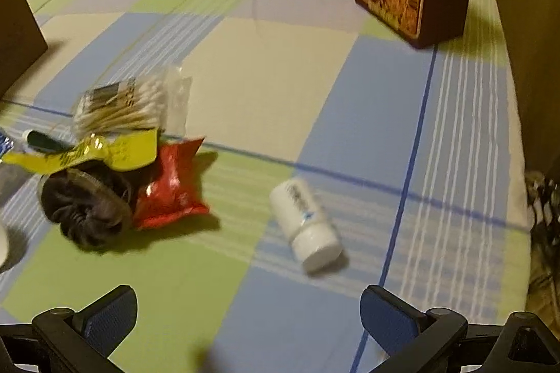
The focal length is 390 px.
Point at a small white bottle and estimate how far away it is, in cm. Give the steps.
Pixel: (303, 223)
Edge pixels: (284, 182), (326, 265)
Apparent size = sqrt((326 - 284)^2 + (265 - 182)^2) = 93 px
Physical size: about 5.3 cm
Distance from the camera = focal length * physical size / apparent size = 390 * 5.3 / 93 = 22.2 cm
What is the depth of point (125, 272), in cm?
23.0
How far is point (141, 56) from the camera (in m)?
0.367
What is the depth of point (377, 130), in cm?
26.6
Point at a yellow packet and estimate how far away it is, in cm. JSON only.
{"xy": [132, 151], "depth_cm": 24.1}
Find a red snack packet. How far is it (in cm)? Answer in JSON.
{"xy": [172, 197], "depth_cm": 23.3}
